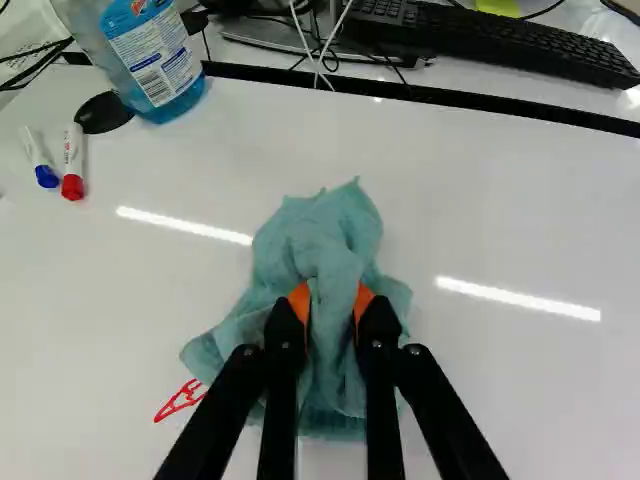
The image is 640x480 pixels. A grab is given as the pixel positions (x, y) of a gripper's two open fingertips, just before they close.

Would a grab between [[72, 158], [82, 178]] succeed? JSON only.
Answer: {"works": false, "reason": "too_narrow"}

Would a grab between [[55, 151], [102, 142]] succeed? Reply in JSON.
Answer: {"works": true}

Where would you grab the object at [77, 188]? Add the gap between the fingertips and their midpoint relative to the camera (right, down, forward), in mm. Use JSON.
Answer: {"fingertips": [[63, 165], [92, 155]], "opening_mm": 35, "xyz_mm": [-297, -105, 274]}

